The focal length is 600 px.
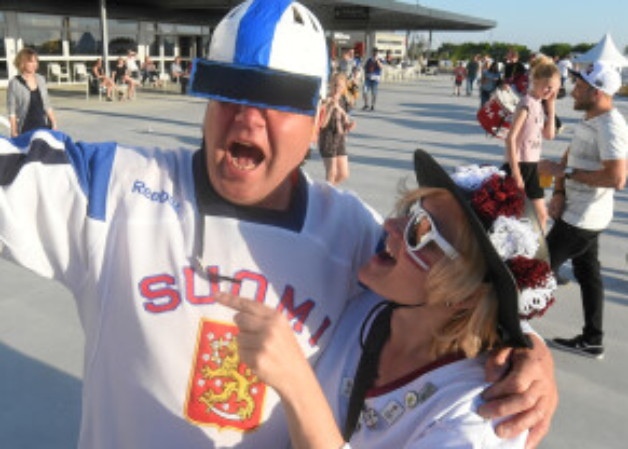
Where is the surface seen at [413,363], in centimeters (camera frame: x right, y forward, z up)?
(21, 133, -31)

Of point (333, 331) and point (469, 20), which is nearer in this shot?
point (333, 331)

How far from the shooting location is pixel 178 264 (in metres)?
1.27

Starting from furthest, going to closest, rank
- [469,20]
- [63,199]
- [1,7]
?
[469,20], [1,7], [63,199]

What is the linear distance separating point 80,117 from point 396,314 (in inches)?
516

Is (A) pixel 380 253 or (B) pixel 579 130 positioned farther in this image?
(B) pixel 579 130

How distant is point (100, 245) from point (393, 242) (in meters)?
0.65

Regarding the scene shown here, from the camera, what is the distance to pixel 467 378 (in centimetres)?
121

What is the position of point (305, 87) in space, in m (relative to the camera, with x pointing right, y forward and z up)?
(-0.03, 1.28, 0.29)

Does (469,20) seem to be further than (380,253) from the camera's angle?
Yes

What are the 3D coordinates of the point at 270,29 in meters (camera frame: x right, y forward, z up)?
(-0.10, 1.29, 0.41)

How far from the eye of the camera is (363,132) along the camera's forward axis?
46.0 ft

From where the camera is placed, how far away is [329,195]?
1566mm

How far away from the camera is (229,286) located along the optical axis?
1292 millimetres

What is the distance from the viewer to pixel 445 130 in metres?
15.1

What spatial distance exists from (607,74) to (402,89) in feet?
82.3

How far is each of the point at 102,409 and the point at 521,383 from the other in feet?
2.98

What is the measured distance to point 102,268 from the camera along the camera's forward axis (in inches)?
50.8

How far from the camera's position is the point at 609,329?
497 centimetres

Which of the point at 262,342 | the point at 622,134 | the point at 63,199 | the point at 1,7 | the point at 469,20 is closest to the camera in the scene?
the point at 262,342

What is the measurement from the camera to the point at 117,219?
50.7 inches

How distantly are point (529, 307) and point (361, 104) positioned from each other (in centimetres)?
1971

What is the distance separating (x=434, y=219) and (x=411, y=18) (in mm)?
30744
